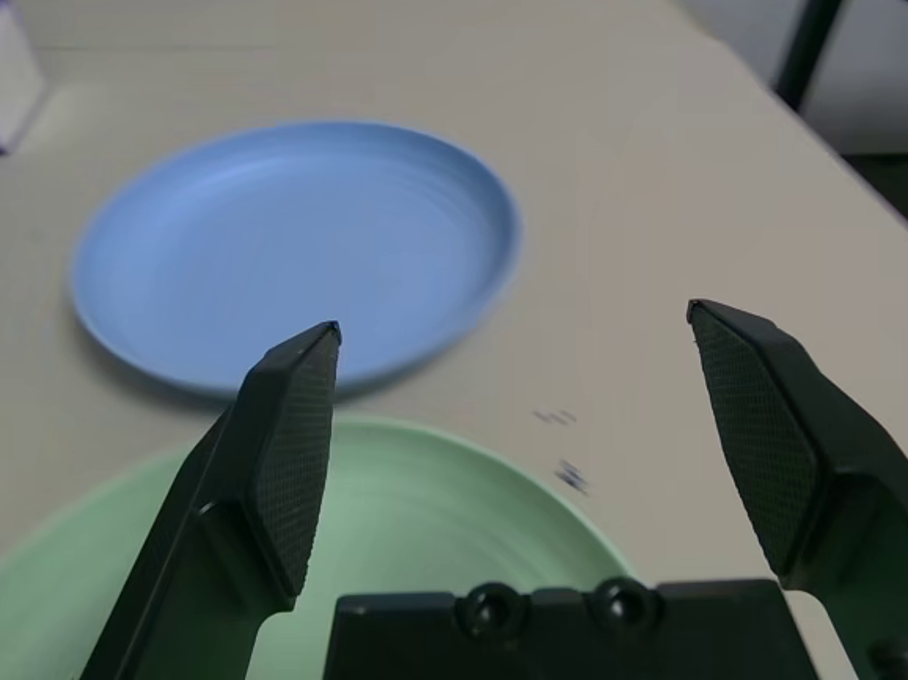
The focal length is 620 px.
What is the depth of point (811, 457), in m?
0.08
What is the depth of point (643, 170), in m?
0.38
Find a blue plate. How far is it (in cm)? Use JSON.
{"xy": [289, 248], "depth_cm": 29.6}
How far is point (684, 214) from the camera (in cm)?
34.3
